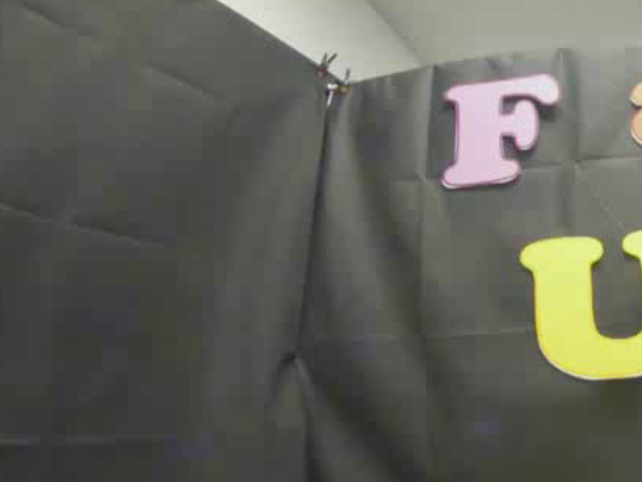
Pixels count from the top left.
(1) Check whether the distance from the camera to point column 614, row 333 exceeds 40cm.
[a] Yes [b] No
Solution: [a]
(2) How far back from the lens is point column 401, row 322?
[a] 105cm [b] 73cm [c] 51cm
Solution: [a]
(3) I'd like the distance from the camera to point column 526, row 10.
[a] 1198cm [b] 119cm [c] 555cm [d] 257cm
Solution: [d]
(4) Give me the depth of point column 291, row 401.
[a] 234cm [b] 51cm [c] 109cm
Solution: [c]
